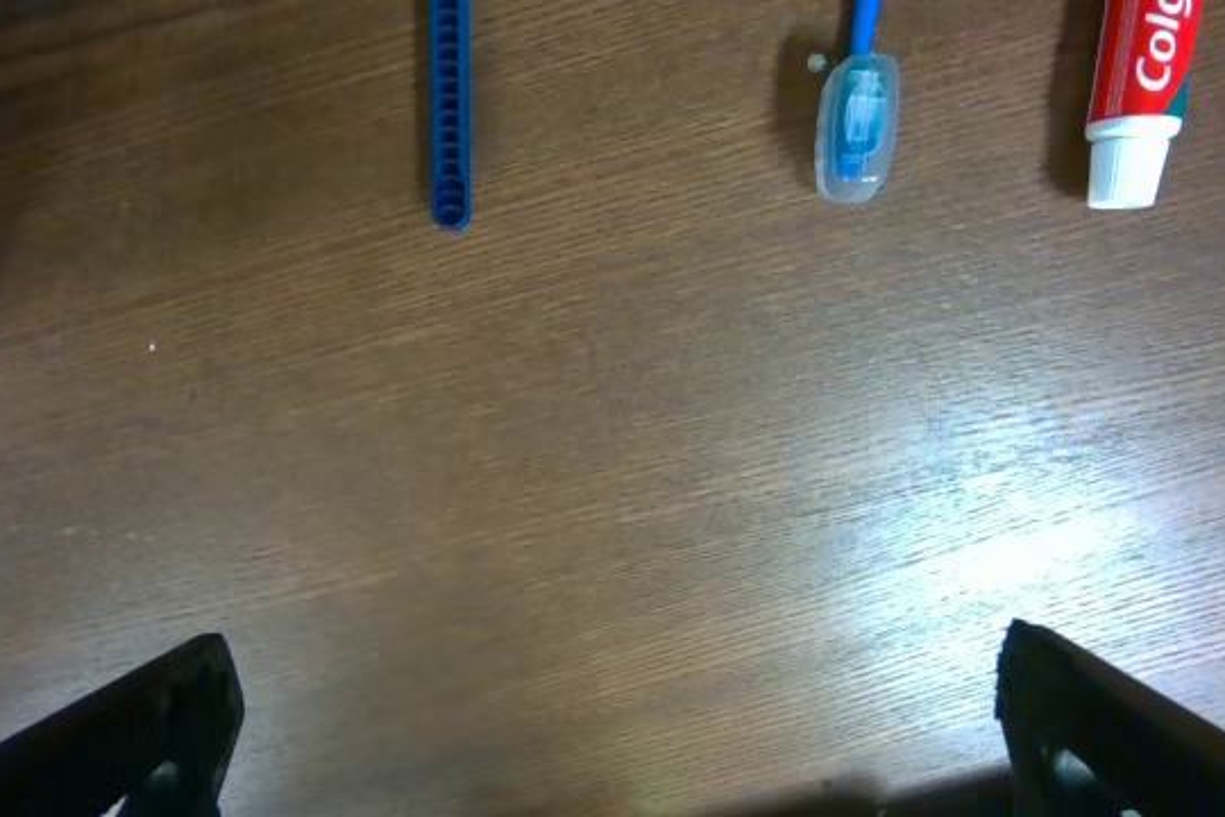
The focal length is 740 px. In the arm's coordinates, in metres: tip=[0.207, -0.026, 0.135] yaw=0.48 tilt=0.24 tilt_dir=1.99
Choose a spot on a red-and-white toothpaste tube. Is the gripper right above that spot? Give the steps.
Red-and-white toothpaste tube: at (1128, 128)
Going straight down, the gripper lands at: (586, 428)
Error right in the image ≈ 0.152 m
Error up in the image ≈ 0.090 m
Image right, in the arm's axes = (cos(yaw), sin(yaw)) = (cos(0.48), sin(0.48)) = (0.887, 0.462)
Image up, in the arm's axes = (-sin(yaw), cos(yaw)) = (-0.462, 0.887)
Move = error right × image right + error up × image up = 0.152 × (0.887, 0.462) + 0.090 × (-0.462, 0.887) = (0.093, 0.150) m
Goal = tip + move = (0.207, -0.026) + (0.093, 0.150) = (0.300, 0.124) m
Distance to move = √(0.093² + 0.150²) = 0.176 m
Lined up (within 0.02 m)? 0.176 ≥ 0.02, so no
